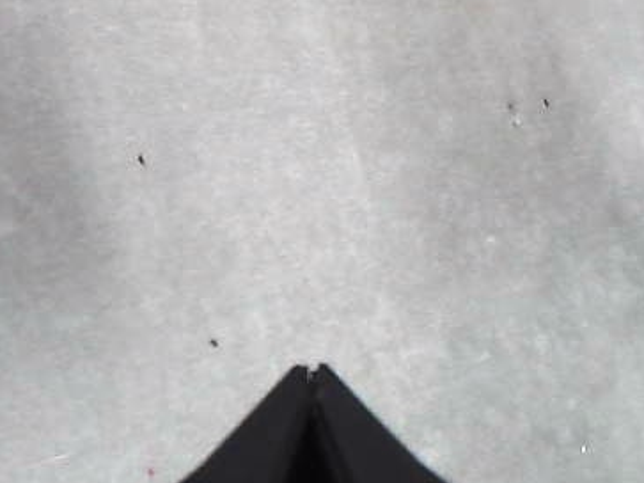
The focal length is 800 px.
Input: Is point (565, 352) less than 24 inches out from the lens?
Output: Yep.
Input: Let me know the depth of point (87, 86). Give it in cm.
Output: Around 29.5 centimeters.
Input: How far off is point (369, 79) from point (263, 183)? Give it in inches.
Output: Somewhere around 3.0 inches.
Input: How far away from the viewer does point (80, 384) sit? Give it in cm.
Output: Around 27.2 centimeters.
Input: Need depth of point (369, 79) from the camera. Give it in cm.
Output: 35.9 centimeters or so.
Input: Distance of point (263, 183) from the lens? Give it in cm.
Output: 32.2 centimeters, roughly.
